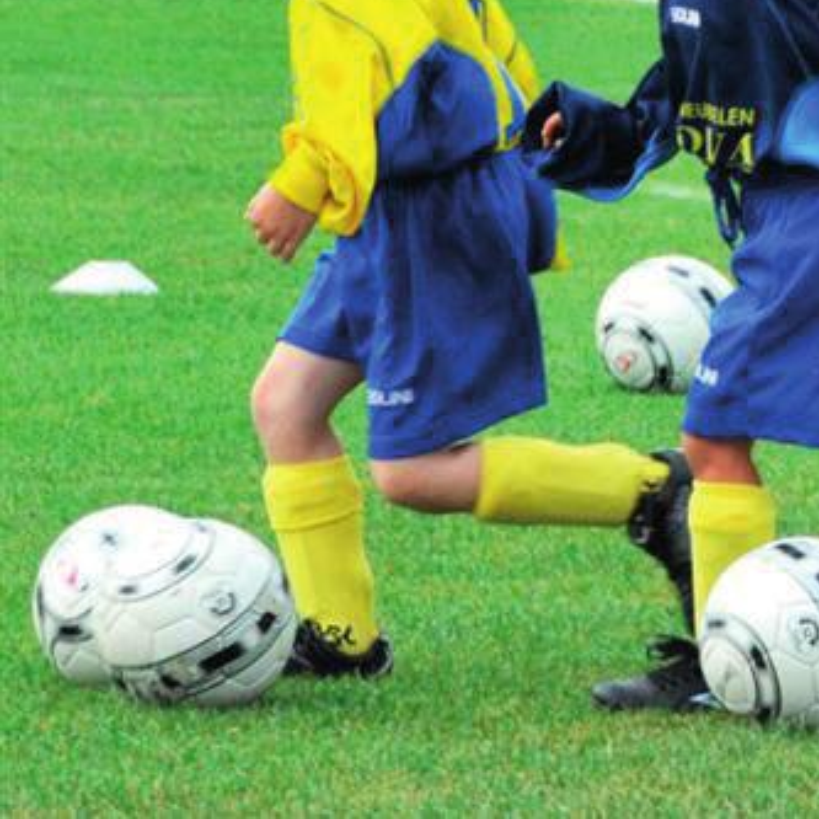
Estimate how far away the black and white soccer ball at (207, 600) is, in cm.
1053.9
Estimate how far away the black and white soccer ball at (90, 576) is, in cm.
1073.4
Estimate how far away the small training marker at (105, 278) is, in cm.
1923.4
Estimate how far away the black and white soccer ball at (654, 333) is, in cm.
1635.9
